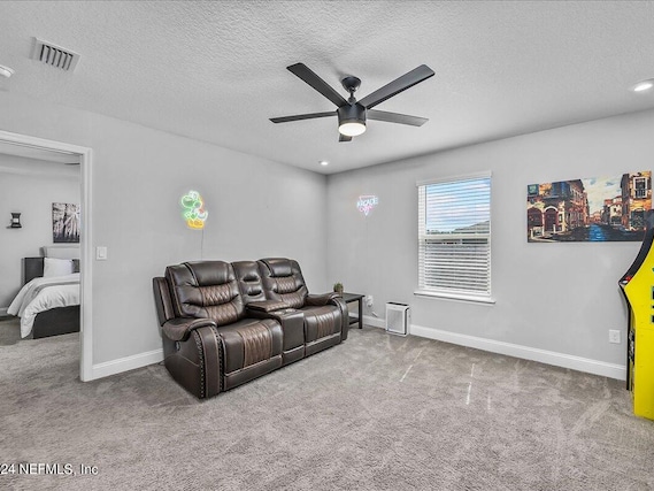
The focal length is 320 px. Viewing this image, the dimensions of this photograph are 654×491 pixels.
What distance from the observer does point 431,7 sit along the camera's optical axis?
165cm

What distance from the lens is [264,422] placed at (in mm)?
2362

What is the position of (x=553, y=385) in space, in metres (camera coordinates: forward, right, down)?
(2.81, 2.07, 1.28)

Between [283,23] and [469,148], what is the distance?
296cm

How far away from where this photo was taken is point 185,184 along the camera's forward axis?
385 centimetres

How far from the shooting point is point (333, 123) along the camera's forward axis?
10.7 feet

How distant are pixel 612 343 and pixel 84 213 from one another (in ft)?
17.2

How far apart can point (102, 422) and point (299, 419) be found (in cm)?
143

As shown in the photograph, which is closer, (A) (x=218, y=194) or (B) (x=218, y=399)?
(B) (x=218, y=399)

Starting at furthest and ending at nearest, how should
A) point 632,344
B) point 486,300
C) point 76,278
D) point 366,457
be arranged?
point 76,278 > point 486,300 > point 632,344 > point 366,457

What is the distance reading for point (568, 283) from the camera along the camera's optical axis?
3.22 meters

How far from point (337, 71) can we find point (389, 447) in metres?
2.58

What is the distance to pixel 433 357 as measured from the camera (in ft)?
11.8

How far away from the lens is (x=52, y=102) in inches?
117

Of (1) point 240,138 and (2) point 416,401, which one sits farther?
(1) point 240,138

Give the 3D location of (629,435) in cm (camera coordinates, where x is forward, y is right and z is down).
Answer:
(205, 203, 127)

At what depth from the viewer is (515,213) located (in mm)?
3592

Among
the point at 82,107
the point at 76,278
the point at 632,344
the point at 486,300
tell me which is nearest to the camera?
the point at 632,344

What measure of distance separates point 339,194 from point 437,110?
270cm

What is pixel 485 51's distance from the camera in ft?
6.59

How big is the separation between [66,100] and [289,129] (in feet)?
6.48

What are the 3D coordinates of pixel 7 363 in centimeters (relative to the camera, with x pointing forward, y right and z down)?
(357, -343, 127)

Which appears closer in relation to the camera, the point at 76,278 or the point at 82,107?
the point at 82,107
